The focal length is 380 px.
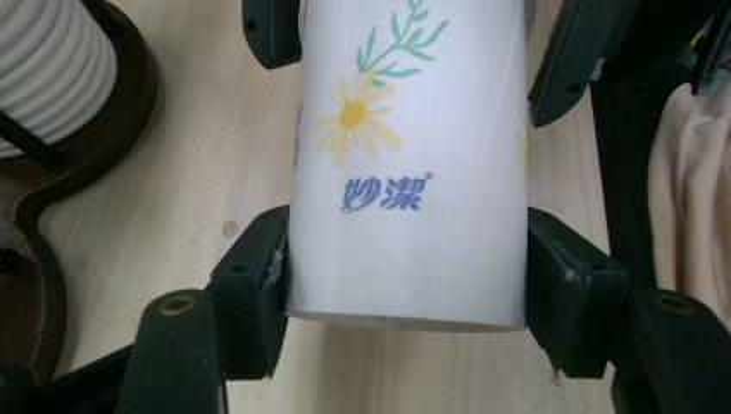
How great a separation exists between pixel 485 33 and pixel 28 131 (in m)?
0.143

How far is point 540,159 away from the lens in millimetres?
164

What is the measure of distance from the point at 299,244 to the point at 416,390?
86 mm

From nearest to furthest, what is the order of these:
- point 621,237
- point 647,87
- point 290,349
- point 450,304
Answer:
point 450,304 < point 290,349 < point 621,237 < point 647,87

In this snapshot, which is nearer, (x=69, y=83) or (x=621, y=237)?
(x=69, y=83)

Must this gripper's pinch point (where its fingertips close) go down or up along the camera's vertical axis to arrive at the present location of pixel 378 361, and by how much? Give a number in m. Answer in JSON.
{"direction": "down", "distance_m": 0.046}

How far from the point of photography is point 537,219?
0.079 meters

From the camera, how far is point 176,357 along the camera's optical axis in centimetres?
4.9

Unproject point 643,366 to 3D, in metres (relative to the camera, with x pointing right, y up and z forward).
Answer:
(0.040, -0.023, 0.053)

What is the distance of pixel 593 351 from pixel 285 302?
0.186ft

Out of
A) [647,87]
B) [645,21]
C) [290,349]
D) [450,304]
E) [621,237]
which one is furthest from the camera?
[645,21]

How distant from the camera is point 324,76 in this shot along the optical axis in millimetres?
72

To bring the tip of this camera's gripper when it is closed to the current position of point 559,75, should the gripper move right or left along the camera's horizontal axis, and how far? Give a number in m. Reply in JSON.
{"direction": "right", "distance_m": 0.037}

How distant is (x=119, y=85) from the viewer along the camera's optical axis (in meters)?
0.150

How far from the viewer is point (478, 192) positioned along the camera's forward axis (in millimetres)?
62

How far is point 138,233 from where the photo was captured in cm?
14.0

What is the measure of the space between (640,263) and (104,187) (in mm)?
263

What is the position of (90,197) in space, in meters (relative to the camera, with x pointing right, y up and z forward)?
(-0.107, 0.004, 0.144)

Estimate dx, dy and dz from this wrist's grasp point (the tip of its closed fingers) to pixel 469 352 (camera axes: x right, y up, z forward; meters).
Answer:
(0.027, -0.044, 0.019)

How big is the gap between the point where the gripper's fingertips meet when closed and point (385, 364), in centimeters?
5.0

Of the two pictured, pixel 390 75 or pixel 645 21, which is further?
pixel 645 21

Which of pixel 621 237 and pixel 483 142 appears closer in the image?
pixel 483 142

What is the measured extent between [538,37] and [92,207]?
0.218m

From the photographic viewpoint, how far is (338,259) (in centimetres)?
6.1

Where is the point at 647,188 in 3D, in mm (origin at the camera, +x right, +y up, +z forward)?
(167, 11, 220)

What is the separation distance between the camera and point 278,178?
0.501ft

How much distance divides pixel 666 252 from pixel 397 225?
0.211 meters
